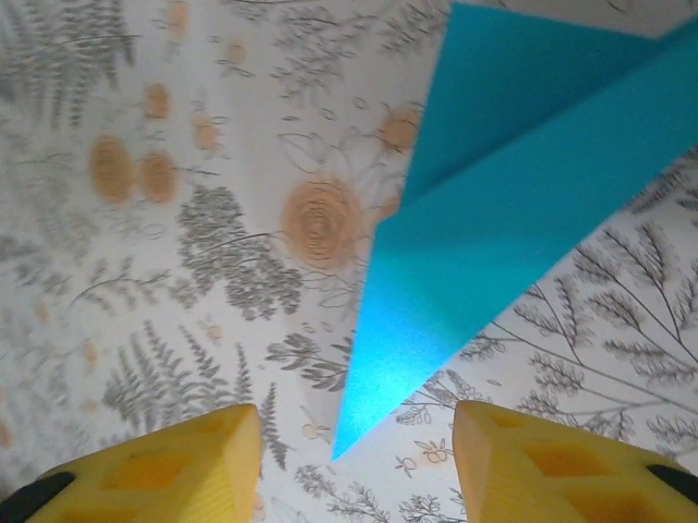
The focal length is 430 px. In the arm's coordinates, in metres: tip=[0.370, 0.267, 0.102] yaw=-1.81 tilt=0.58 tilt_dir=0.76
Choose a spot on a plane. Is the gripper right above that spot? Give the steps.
Plane: at (513, 218)
Spot straight below the gripper: (449, 334)
Gap right in the image ≈ 0.022 m
Gap up in the image ≈ 0.042 m
Image right, in the arm's axes = (cos(yaw), sin(yaw)) = (cos(-1.81), sin(-1.81)) = (-0.237, -0.972)
Image up, in the arm's axes = (-sin(yaw), cos(yaw)) = (0.972, -0.237)
Move = gap right × image right + gap up × image up = 0.022 × (-0.237, -0.972) + 0.042 × (0.972, -0.237) = (0.036, -0.031) m
New position = tip + move = (0.370, 0.267) + (0.036, -0.031) = (0.406, 0.236) m
Distance to move = √(0.036² + (-0.031)²) = 0.048 m
Lined up (within 0.02 m)? 0.048 ≥ 0.02, so no
